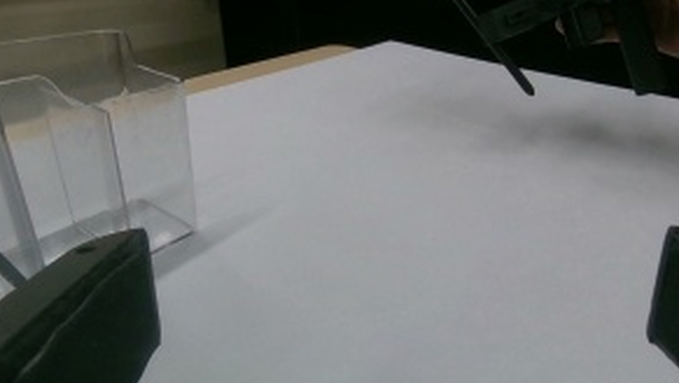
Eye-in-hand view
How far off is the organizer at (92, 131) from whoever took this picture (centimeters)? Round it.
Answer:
About 22 centimeters
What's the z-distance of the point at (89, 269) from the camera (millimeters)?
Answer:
About 76 millimeters
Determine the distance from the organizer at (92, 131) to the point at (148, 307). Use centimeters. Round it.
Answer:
About 15 centimeters
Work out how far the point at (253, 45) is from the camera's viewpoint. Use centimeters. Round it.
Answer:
About 157 centimeters
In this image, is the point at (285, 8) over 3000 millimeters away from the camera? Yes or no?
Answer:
No
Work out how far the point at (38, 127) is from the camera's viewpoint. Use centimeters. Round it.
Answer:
About 20 centimeters
